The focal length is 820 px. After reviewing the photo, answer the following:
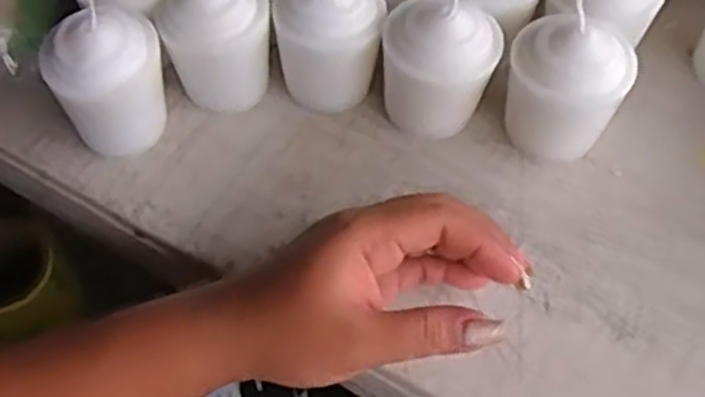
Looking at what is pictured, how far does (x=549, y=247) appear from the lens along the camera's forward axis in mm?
411

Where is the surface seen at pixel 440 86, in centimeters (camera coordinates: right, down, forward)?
(4.2, -5.4, 39.5)

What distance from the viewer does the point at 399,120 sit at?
44.2 centimetres

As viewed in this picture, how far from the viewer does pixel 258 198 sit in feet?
1.381

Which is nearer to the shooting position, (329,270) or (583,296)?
(329,270)

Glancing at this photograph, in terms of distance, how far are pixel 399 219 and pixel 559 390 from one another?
0.110 meters

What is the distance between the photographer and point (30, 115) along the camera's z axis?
0.442m

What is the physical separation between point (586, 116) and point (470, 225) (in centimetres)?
10.0

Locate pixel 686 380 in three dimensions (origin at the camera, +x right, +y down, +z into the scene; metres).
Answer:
(0.148, 0.081, 0.379)

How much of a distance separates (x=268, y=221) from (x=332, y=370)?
4.11 inches

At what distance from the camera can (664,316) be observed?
39.5 centimetres

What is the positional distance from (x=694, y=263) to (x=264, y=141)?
0.735 feet

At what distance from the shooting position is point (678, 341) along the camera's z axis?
0.389m

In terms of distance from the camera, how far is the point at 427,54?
1.288ft

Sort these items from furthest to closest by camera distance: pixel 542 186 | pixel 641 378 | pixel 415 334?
1. pixel 542 186
2. pixel 641 378
3. pixel 415 334

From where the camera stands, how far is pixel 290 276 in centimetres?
33.8

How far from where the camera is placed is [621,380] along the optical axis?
378mm

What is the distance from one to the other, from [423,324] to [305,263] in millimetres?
53

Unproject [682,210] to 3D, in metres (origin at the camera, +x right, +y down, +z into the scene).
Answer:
(0.165, 0.006, 0.422)

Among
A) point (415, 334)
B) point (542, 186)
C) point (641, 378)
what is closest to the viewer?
point (415, 334)

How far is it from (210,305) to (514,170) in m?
0.182

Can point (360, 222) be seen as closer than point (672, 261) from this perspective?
Yes
